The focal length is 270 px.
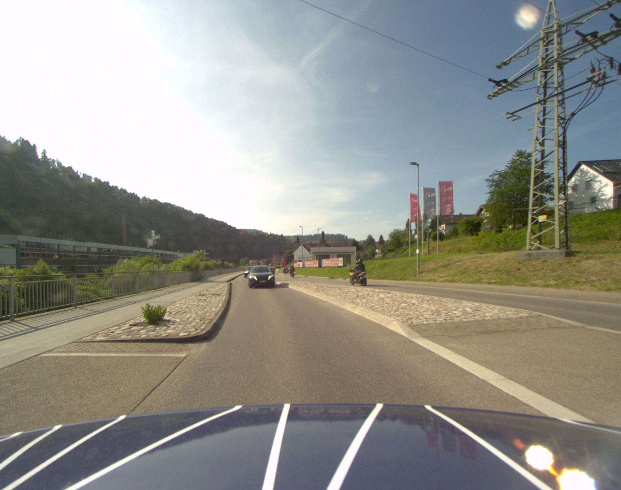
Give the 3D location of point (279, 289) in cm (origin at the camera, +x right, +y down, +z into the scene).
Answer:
(-222, 308, 1840)

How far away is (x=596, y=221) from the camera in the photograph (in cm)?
3502

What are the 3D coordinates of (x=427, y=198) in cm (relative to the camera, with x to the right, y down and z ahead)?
(1128, -450, 2859)

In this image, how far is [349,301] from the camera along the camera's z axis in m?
10.2

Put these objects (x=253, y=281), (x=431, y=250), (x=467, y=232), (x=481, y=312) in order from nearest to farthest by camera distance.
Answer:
(x=481, y=312) < (x=253, y=281) < (x=467, y=232) < (x=431, y=250)

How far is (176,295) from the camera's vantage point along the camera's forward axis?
14.3 m

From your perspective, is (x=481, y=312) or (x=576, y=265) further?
(x=576, y=265)

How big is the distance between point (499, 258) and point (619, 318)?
1113cm

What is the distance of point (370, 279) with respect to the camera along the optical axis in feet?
55.7

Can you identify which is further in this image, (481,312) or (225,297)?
(225,297)

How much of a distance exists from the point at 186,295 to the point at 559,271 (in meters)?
18.5

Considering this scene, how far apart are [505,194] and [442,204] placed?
32.8m

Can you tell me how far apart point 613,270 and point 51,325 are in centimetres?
2011

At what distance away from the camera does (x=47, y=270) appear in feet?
106

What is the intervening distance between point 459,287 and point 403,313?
8.56 metres

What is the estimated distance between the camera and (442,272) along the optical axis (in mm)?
18953

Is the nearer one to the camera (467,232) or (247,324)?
(247,324)

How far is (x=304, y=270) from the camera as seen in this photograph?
4661 centimetres

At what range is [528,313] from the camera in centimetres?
785

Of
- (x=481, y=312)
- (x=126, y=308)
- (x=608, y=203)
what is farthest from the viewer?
(x=608, y=203)

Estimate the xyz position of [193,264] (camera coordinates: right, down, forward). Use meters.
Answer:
(-11.57, 1.97, 25.86)

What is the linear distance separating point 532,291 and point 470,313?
7.15 meters

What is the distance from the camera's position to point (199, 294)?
15400 mm
